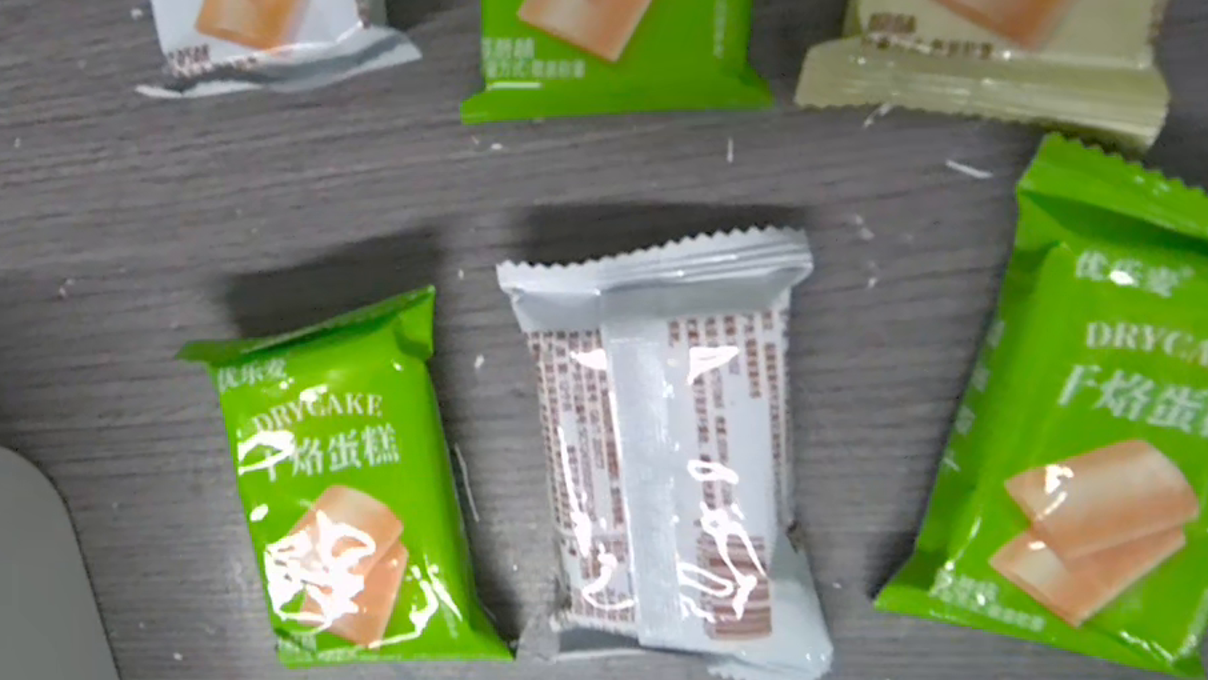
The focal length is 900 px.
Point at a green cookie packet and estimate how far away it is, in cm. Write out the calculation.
Position in the image: (332, 416)
Edges: (308, 328), (378, 659)
Apparent span = √((378 − 308)² + (659 − 328)²) = 338 px
Physical span ≈ 6.6 cm
Depth = focal length × physical span / apparent span = 900 × 6.6 / 338 = 17.6 cm
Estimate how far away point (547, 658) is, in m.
0.19
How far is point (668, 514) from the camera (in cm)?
16.6
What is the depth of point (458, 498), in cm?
19.2
